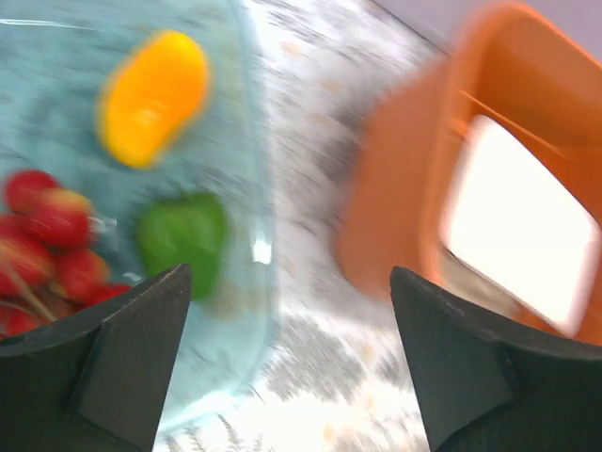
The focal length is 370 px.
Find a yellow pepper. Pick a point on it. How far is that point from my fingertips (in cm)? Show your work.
Where the fingertips would meet: pixel (290, 274), depth: about 14.9 cm
Yellow pepper: pixel (153, 94), depth: about 28.3 cm
Forward = object depth - fingertip depth = 28.3 - 14.9 = 13.4 cm
Right of the fingertips: about -10.6 cm
Down from the fingertips: about -12.2 cm
Distance = sqrt(forward^2 + right^2 + down^2) = sqrt(13.4^2 + (-10.6)^2 + (-12.2)^2) = 21.0 cm
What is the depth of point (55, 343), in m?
0.07
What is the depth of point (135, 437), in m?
0.10
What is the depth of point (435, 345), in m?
0.10
